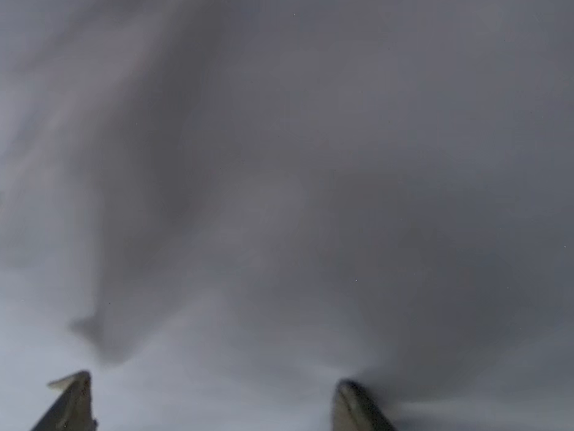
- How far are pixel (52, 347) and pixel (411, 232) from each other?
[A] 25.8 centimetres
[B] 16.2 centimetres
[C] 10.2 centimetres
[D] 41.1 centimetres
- C
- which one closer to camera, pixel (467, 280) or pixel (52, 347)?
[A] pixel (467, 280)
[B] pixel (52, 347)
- A
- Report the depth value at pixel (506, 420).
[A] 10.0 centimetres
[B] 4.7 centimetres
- A
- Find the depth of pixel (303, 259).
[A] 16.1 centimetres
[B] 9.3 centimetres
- B
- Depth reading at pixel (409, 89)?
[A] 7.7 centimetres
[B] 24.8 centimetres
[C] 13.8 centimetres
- A
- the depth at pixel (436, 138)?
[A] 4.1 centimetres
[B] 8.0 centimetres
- B
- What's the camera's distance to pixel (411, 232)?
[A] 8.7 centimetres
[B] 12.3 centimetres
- A
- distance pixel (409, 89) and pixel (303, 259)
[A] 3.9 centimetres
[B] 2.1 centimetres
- A
